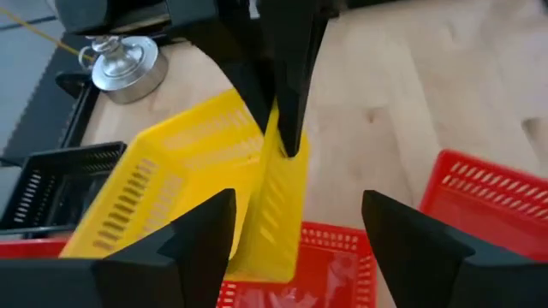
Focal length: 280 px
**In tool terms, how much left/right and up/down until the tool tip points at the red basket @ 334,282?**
Correction is 0.049 m right and 0.164 m down.

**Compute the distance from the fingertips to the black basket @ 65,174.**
0.442 m.

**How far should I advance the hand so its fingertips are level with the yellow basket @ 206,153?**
About 0.120 m, forward only.

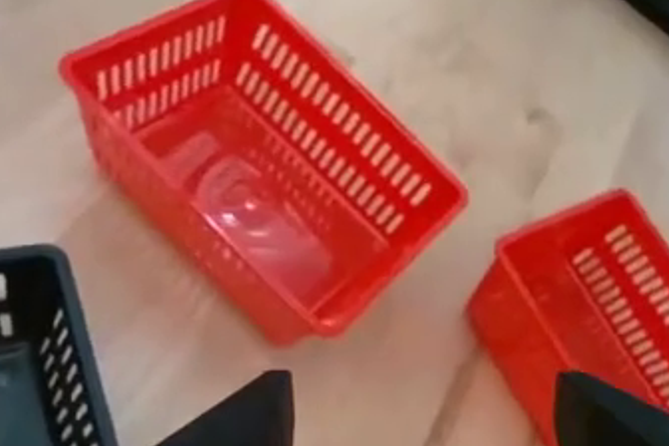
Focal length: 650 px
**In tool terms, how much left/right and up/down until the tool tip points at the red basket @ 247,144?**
Correction is 0.072 m left and 0.013 m up.

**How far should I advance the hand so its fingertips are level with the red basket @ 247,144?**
About 0.242 m, forward only.

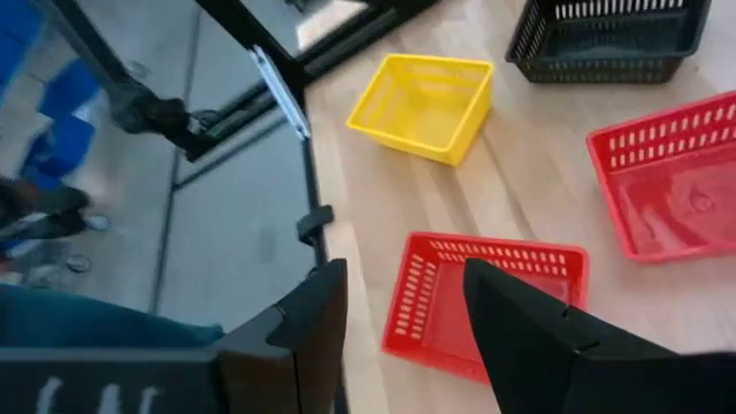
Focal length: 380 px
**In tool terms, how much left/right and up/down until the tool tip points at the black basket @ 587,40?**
Correction is 0.223 m right and 0.086 m up.

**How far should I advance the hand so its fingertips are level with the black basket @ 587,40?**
About 0.342 m, forward only.

